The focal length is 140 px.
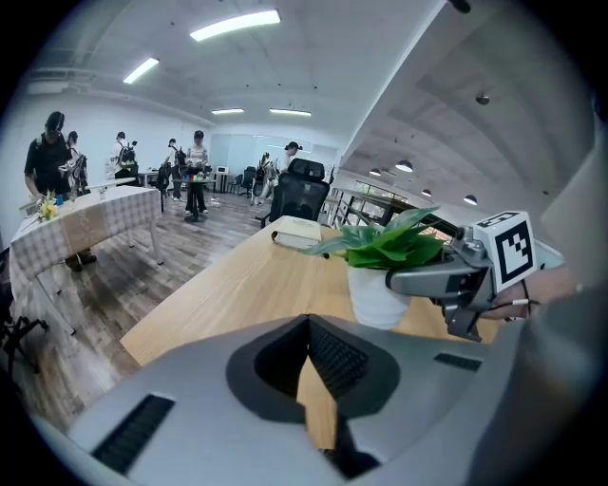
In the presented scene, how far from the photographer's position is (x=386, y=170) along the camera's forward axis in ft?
19.344

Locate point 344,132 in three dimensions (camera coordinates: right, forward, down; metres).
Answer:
(1.434, 4.179, -3.955)

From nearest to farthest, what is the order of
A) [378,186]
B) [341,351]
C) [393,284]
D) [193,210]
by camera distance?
1. [341,351]
2. [393,284]
3. [193,210]
4. [378,186]

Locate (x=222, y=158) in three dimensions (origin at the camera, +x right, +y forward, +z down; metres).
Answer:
(-3.239, 4.779, -3.474)

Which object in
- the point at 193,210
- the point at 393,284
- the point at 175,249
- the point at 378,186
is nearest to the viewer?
the point at 393,284

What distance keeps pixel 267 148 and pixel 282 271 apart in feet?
19.139

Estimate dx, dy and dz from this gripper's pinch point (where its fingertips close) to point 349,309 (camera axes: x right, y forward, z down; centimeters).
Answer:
(8.5, 16.1, 8.1)

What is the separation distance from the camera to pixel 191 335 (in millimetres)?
152

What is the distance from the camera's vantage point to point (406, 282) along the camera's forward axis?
0.407 ft

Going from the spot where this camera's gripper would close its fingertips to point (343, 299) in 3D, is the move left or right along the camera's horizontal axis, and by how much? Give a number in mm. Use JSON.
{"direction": "right", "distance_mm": 79}

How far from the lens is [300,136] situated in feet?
14.565

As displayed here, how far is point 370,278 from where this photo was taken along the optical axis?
6.23 inches

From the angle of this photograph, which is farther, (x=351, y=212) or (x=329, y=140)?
(x=329, y=140)

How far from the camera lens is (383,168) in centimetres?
594.8

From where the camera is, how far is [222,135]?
174.36 inches

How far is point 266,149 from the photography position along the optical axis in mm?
4701

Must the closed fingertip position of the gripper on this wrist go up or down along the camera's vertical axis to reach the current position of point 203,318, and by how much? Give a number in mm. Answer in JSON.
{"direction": "down", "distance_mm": 63}

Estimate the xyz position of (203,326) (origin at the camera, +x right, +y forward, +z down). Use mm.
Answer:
(-150, 172, 123)

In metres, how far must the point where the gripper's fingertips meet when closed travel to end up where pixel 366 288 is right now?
0.088

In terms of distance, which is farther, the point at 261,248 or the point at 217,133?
the point at 217,133

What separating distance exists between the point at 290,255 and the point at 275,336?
344mm

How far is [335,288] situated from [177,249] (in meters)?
1.949

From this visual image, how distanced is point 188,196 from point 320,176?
276.2cm

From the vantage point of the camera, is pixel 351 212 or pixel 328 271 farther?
pixel 351 212

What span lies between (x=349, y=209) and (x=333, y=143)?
12.987ft

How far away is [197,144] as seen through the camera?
2.017m

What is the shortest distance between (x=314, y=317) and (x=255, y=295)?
19.0 centimetres
